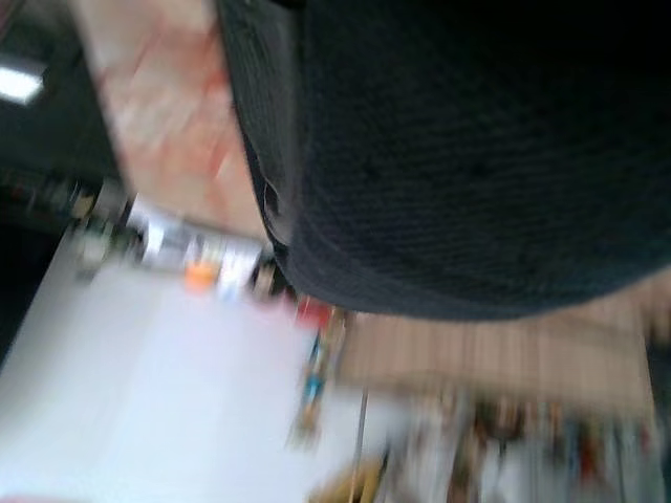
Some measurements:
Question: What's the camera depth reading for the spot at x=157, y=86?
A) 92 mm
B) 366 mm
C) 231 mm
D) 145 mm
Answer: B) 366 mm

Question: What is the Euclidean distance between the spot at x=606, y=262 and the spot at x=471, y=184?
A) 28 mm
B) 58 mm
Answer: A) 28 mm

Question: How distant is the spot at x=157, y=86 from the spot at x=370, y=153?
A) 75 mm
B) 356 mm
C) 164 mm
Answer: B) 356 mm

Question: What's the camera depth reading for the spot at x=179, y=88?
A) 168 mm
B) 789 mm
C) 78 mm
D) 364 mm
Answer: D) 364 mm

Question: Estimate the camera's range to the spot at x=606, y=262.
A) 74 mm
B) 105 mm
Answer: A) 74 mm

